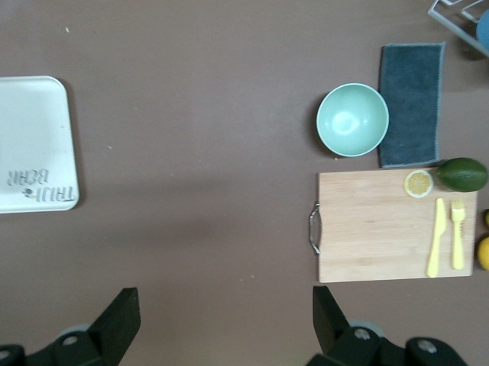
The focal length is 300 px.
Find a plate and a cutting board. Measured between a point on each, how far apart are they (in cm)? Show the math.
Plate: at (38, 167), depth ≈ 59.4 cm
Cutting board: at (376, 228), depth ≈ 61.5 cm
Offset across the image ≈ 70.4 cm
Depth offset = 61.5 − 59.4 = 2.1 cm
Straight-line distance = √(offset across the image² + depth offset²) = √(70.4² + 2.1²) = 70.4 cm
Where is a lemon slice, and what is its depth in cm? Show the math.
Position in the image: (418, 182)
Edges: (408, 194), (429, 173)
Apparent span = √((429 − 408)² + (194 − 173)²) = 30 px
Physical span ≈ 5.8 cm
Distance from the camera = focal length × physical span / apparent span = 300 × 5.8 / 30 = 58.0 cm
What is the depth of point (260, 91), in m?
0.583
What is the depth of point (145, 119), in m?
0.587
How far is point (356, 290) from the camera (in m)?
0.640
